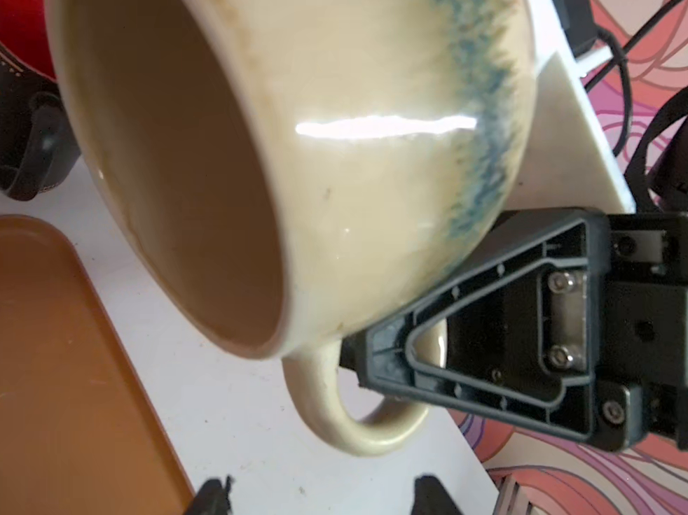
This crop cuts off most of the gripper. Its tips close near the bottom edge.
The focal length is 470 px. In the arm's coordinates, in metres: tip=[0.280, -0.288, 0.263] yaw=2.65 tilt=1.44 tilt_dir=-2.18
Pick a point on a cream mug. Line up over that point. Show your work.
Cream mug: at (286, 11)
Going straight down, the gripper lands: below the image
Error right in the image ≈ -0.058 m
Error up in the image ≈ 0.021 m
Image right, in the arm's axes = (cos(yaw), sin(yaw)) = (cos(2.65), sin(2.65)) = (-0.882, 0.472)
Image up, in the arm's axes = (-sin(yaw), cos(yaw)) = (-0.472, -0.882)
Move = error right * image right + error up * image up = -0.058 * (-0.882, 0.472) + 0.021 * (-0.472, -0.882) = (0.041, -0.046) m
Goal = tip + move = (0.280, -0.288) + (0.041, -0.046) = (0.321, -0.334) m
Length of the move = sqrt(0.041^2 + (-0.046)^2) = 0.062 m
Lined up before moving (within 0.02 m)? 0.062 >= 0.02, so no
